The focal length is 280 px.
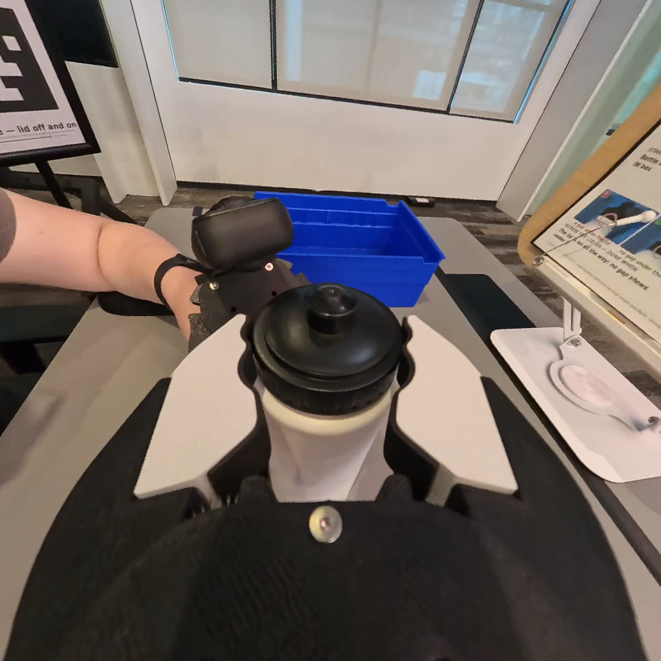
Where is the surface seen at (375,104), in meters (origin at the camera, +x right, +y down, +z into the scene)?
(0.386, -1.939, 2.383)

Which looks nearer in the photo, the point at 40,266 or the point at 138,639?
the point at 138,639

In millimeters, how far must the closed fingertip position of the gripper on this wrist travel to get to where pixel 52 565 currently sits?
118

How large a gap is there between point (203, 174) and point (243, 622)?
3.078m

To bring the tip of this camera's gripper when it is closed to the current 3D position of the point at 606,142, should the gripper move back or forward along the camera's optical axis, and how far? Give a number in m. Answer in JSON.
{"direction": "forward", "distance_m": 0.168}

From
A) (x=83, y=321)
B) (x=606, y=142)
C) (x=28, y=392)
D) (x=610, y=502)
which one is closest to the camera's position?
(x=610, y=502)

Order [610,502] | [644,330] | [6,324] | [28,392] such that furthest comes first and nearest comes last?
[6,324] > [28,392] > [610,502] > [644,330]

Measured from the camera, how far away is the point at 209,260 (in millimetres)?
122

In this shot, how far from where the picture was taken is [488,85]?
2.445 metres

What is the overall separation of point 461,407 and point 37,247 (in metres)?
0.443

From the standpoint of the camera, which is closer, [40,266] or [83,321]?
[40,266]

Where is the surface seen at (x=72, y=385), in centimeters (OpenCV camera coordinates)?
(-28.9, 6.2, 31.1)

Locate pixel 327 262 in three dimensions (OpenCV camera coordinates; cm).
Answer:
(-0.4, -9.1, 37.4)

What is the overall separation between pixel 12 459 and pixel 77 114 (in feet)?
2.653

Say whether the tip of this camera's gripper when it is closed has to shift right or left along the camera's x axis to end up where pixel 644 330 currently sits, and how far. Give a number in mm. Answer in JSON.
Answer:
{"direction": "right", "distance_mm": 284}

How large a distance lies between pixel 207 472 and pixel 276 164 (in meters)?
2.969

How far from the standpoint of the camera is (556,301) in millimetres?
1877

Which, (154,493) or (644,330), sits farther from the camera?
(644,330)

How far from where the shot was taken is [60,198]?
72.5 centimetres

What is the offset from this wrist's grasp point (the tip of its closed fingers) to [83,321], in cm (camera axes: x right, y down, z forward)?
(-33.4, -0.6, 23.1)

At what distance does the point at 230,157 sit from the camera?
8.036 ft

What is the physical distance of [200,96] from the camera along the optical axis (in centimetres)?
214.4

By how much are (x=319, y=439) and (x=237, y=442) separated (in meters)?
0.059

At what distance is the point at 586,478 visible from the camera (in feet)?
0.968

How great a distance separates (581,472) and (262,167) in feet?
9.590

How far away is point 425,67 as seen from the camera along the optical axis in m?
2.300

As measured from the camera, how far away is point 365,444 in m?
0.139
